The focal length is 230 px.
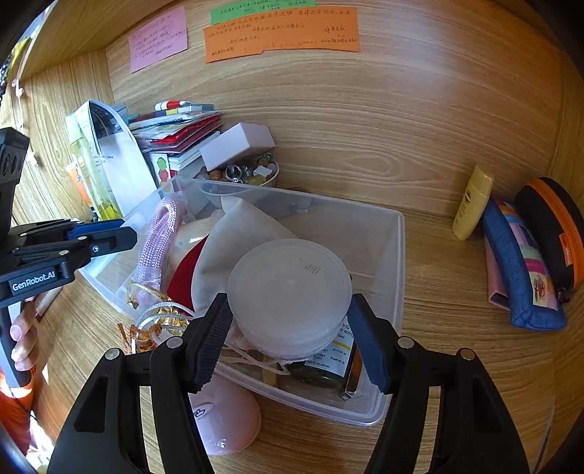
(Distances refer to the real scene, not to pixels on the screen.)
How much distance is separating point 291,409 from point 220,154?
272mm

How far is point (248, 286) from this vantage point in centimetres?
11.2

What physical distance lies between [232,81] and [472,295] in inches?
15.91

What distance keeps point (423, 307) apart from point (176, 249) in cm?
23.8

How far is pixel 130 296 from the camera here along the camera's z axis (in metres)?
0.147

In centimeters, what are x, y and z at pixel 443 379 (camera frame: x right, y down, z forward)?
(5.5, 4.9, 5.5)

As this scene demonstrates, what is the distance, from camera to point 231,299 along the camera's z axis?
0.108m

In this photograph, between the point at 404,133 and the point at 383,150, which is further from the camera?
the point at 383,150

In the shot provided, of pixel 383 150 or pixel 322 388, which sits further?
pixel 383 150

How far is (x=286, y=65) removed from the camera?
0.714 ft

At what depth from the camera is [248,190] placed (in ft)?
0.711

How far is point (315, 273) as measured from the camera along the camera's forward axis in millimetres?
113

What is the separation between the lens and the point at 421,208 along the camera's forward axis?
0.291 metres

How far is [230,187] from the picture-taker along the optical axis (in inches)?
8.78

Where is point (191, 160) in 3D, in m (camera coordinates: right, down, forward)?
(-0.124, -0.105, 0.256)

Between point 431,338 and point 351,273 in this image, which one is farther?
point 351,273

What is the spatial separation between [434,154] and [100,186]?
1.624ft

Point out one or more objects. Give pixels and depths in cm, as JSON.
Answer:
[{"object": "crowded bin", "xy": [400, 263], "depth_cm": 13.5}, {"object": "tub", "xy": [288, 297], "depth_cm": 10.5}]
